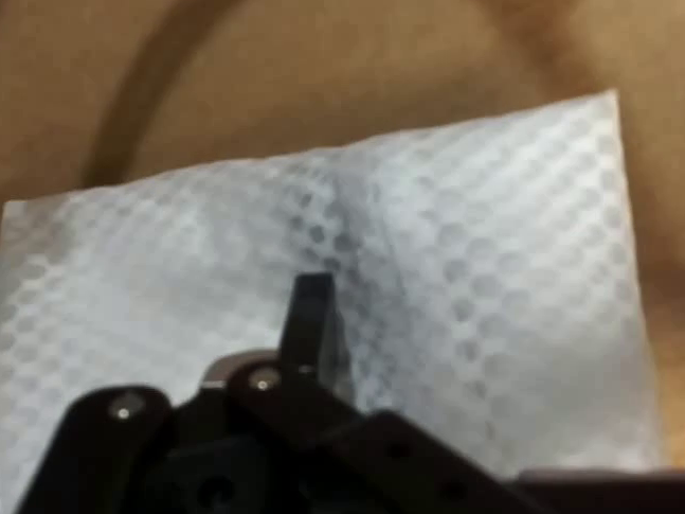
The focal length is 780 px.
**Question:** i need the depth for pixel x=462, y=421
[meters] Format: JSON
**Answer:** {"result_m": 0.15}

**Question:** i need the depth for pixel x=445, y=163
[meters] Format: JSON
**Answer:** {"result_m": 0.15}

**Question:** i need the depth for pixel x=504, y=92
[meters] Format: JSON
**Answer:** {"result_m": 0.17}

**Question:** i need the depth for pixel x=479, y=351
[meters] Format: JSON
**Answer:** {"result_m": 0.15}

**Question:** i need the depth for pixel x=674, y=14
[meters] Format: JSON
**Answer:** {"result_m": 0.16}

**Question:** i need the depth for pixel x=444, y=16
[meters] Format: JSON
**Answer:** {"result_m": 0.18}

